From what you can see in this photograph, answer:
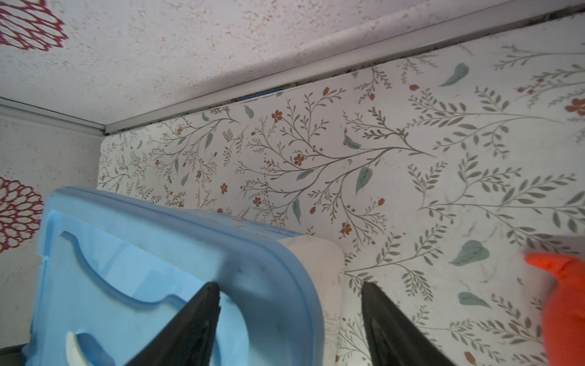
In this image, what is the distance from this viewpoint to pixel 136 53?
319 millimetres

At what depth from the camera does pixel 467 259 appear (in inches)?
7.67

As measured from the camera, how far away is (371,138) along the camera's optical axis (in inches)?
9.65

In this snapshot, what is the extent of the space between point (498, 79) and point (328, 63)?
0.613 feet

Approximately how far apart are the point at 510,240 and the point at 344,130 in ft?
0.608

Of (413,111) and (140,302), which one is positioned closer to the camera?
(140,302)

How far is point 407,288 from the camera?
215mm

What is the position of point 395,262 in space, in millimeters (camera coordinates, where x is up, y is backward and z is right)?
(-86, -223, 113)

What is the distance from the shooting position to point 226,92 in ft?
1.256

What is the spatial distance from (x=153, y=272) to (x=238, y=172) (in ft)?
0.714

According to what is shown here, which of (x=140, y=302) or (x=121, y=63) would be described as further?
(x=121, y=63)

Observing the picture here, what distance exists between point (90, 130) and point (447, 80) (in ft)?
2.891

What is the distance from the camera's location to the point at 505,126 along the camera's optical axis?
190 mm

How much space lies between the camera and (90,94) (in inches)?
17.53

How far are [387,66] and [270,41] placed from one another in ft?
0.529

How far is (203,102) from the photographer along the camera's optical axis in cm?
40.9

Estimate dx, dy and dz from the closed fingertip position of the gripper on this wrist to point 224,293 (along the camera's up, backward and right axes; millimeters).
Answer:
(0, -2, -30)

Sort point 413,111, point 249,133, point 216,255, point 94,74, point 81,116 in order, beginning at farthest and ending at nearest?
point 81,116
point 94,74
point 249,133
point 413,111
point 216,255

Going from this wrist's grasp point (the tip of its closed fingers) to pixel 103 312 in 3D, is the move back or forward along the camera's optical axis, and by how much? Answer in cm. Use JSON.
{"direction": "forward", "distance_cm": 5.7}

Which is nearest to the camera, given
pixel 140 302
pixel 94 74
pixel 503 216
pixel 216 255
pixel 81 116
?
pixel 216 255

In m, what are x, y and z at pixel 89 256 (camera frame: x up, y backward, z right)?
(-0.062, -0.172, -0.171)

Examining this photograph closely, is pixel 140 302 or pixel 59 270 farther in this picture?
pixel 59 270

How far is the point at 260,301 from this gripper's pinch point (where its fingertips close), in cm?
1.4

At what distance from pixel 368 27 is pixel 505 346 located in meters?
0.338

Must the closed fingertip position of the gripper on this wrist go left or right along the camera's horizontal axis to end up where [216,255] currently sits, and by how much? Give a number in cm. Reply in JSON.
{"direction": "left", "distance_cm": 3.6}

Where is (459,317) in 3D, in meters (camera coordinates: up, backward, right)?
(-0.124, -0.194, 0.160)

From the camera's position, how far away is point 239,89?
1.202ft
